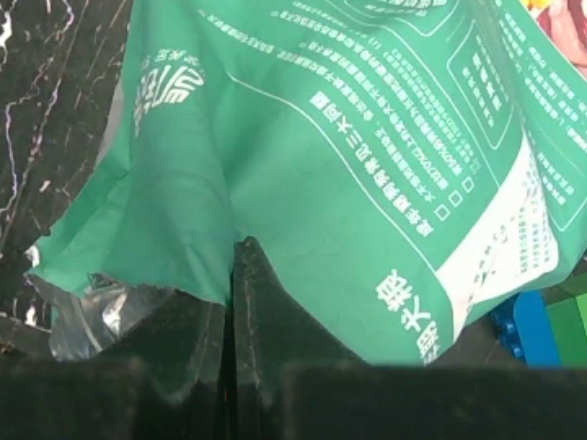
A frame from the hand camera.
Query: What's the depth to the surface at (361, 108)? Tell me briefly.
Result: Seen from the camera, the surface at (361, 108) lies at a depth of 6.4 in.
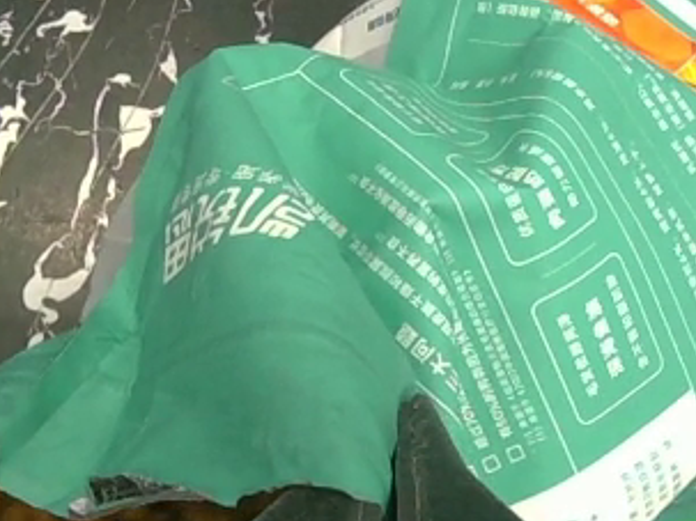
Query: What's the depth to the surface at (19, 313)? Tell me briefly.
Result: Seen from the camera, the surface at (19, 313) lies at a depth of 14.2 in.
